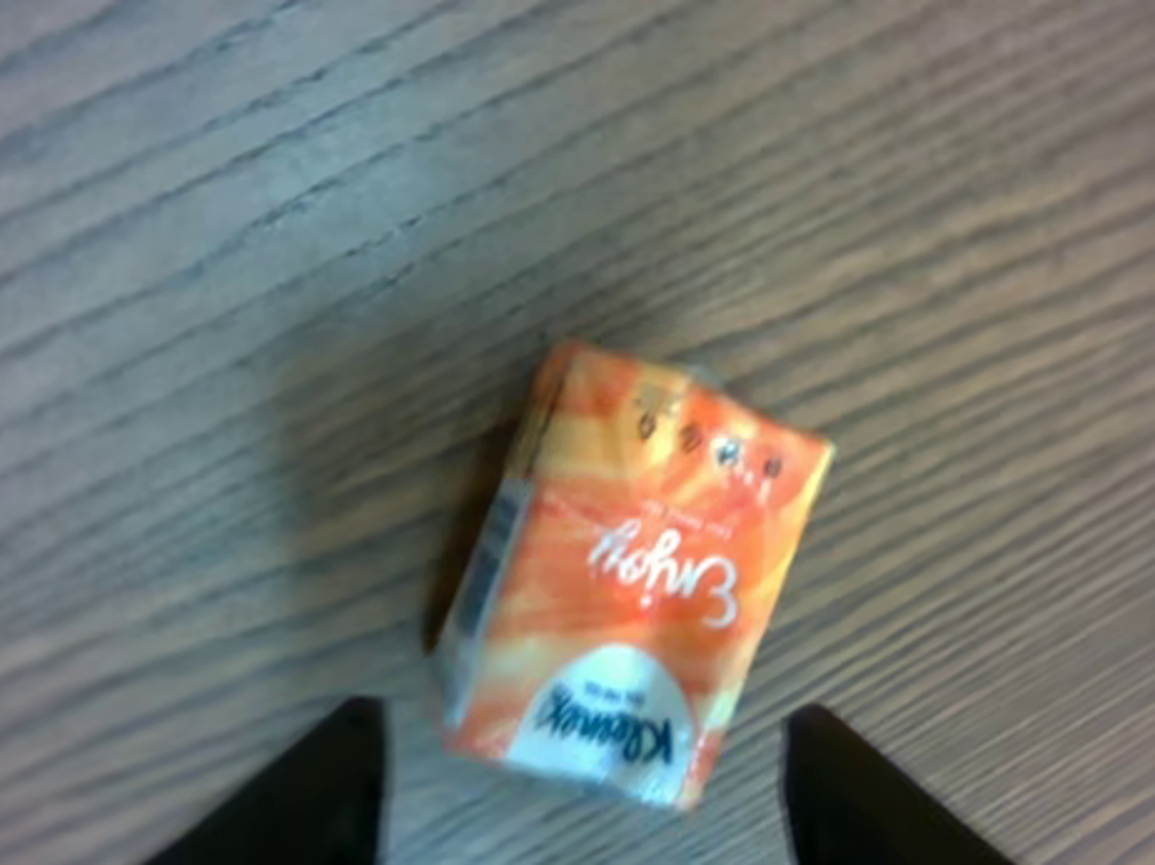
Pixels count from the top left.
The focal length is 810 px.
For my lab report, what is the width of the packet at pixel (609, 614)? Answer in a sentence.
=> The packet at pixel (609, 614) is approximately 5.4 cm in width.
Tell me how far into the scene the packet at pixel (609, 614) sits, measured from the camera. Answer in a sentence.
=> The packet at pixel (609, 614) lies at roughly 14.3 cm from the camera.
